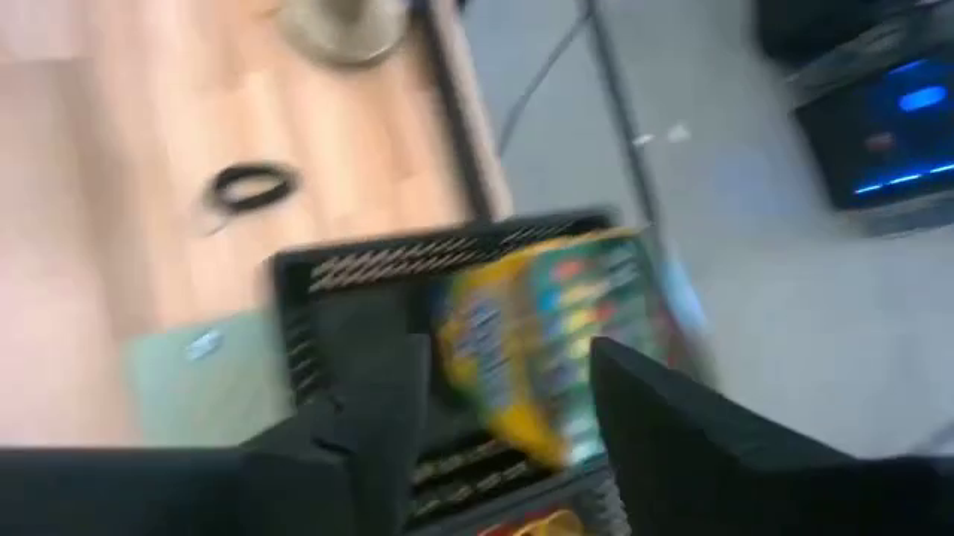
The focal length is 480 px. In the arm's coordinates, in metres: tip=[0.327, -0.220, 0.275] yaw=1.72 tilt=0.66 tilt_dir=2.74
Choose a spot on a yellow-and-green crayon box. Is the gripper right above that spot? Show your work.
Yellow-and-green crayon box: at (555, 341)
Going straight down, the gripper lands at: (346, 360)
Offset right in the image: about 0.033 m
Offset up in the image: about 0.004 m
Image right, in the arm's axes = (cos(yaw), sin(yaw)) = (cos(1.72), sin(1.72)) = (-0.149, 0.989)
Image up, in the arm's axes = (-sin(yaw), cos(yaw)) = (-0.989, -0.149)
Move = offset right * image right + offset up * image up = 0.033 * (-0.149, 0.989) + 0.004 * (-0.989, -0.149) = (-0.009, 0.032) m
New position = tip + move = (0.327, -0.220) + (-0.009, 0.032) = (0.318, -0.188) m
Distance to move = sqrt((-0.009)^2 + 0.032^2) = 0.033 m
Lined up (within 0.02 m)? 0.033 >= 0.02, so no
